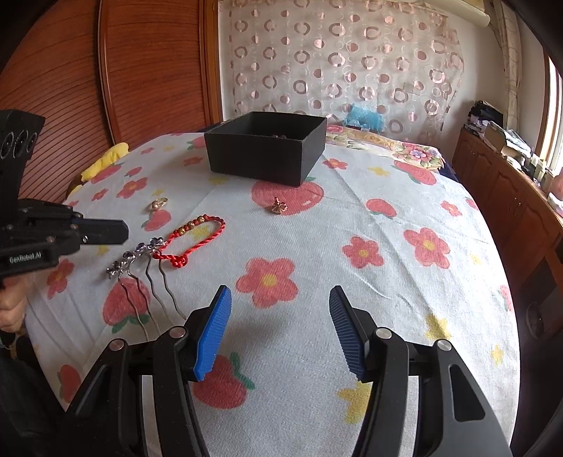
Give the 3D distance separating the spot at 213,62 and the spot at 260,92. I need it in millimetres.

~631 millimetres.

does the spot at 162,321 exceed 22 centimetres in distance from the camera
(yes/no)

No.

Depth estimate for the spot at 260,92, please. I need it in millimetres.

~1869 millimetres.

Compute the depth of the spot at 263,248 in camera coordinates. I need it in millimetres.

~177 millimetres.

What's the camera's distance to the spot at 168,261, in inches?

~6.5 inches.

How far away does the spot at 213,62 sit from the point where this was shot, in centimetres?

~160.2 centimetres.

